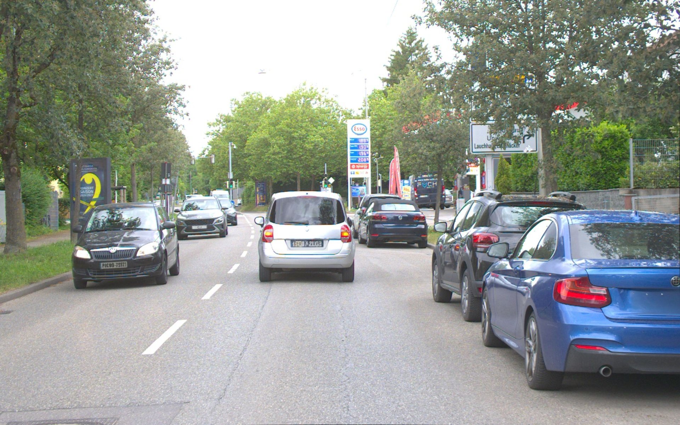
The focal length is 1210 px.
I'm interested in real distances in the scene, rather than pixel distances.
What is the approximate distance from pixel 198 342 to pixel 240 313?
299 centimetres

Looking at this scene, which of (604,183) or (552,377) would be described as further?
(604,183)

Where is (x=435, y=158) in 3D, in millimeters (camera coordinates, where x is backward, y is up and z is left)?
(-41829, 1708, -3358)

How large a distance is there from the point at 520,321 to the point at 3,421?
447 cm

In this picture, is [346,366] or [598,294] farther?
[346,366]

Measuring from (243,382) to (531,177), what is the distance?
34146mm

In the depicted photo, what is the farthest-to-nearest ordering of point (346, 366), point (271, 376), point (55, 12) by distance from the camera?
point (55, 12) > point (346, 366) > point (271, 376)

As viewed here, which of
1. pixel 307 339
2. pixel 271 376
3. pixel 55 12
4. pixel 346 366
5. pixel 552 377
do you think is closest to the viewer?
pixel 552 377

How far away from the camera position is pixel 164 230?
2221cm

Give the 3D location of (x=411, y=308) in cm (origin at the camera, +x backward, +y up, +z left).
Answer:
(-1623, -133, -99)

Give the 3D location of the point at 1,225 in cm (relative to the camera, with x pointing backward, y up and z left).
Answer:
(-3735, -54, 1033)

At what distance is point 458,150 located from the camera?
4150 centimetres

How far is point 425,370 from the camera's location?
10.6 m

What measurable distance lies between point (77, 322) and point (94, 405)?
657 centimetres

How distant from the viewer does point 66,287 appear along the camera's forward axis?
72.0ft

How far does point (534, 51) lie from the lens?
2158 cm

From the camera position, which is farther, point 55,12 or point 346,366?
point 55,12

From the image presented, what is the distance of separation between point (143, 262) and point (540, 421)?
45.1ft

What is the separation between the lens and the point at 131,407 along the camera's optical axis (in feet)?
29.2

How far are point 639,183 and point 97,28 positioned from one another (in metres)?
15.5

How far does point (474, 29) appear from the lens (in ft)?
79.0

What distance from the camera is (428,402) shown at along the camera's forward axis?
8992 millimetres

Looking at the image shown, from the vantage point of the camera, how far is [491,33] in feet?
77.4
